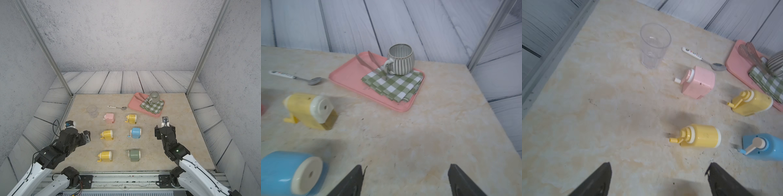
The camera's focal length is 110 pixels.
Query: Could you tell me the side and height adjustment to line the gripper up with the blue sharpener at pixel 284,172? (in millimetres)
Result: left by 179mm; down by 69mm
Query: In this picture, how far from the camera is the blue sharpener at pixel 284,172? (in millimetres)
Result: 159mm
